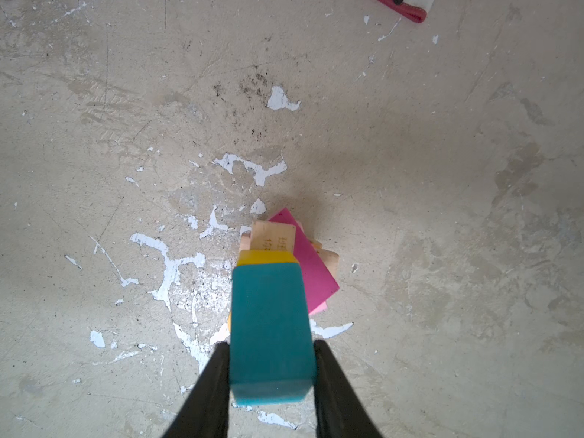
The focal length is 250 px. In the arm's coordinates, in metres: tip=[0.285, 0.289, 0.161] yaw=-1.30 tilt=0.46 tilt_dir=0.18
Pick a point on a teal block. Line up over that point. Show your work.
Teal block: pixel (270, 308)
Going straight down, the gripper lands at: (266, 357)
Error right in the image ≈ 0.002 m
Error up in the image ≈ 0.017 m
Image right, in the arm's axes = (cos(yaw), sin(yaw)) = (cos(-1.30), sin(-1.30)) = (0.267, -0.964)
Image up, in the arm's axes = (-sin(yaw), cos(yaw)) = (0.964, 0.267)
Move = error right · image right + error up · image up = 0.002 · (0.267, -0.964) + 0.017 · (0.964, 0.267) = (0.017, 0.003) m
Target = tip + move = (0.285, 0.289) + (0.017, 0.003) = (0.302, 0.292) m
Length of the move = √(0.017² + 0.003²) = 0.017 m
Lined up already (within 0.02 m)? 0.017 < 0.02, so yes
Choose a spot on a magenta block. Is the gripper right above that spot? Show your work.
Magenta block: pixel (315, 262)
Going straight down, the gripper lands at: (266, 357)
Error right in the image ≈ 0.033 m
Error up in the image ≈ 0.022 m
Image right, in the arm's axes = (cos(yaw), sin(yaw)) = (cos(-1.30), sin(-1.30)) = (0.267, -0.964)
Image up, in the arm's axes = (-sin(yaw), cos(yaw)) = (0.964, 0.267)
Move = error right · image right + error up · image up = 0.033 · (0.267, -0.964) + 0.022 · (0.964, 0.267) = (0.030, -0.026) m
Target = tip + move = (0.285, 0.289) + (0.030, -0.026) = (0.315, 0.263) m
Length of the move = √(0.030² + (-0.026)²) = 0.040 m
Lined up (within 0.02 m)? 0.040 ≥ 0.02, so no
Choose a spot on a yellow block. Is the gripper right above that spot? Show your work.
Yellow block: pixel (263, 258)
Going straight down, the gripper lands at: (266, 357)
Error right in the image ≈ -0.001 m
Error up in the image ≈ 0.031 m
Image right, in the arm's axes = (cos(yaw), sin(yaw)) = (cos(-1.30), sin(-1.30)) = (0.267, -0.964)
Image up, in the arm's axes = (-sin(yaw), cos(yaw)) = (0.964, 0.267)
Move = error right · image right + error up · image up = -0.001 · (0.267, -0.964) + 0.031 · (0.964, 0.267) = (0.030, 0.009) m
Target = tip + move = (0.285, 0.289) + (0.030, 0.009) = (0.315, 0.298) m
Length of the move = √(0.030² + 0.009²) = 0.031 m
Lined up (within 0.02 m)? 0.031 ≥ 0.02, so no
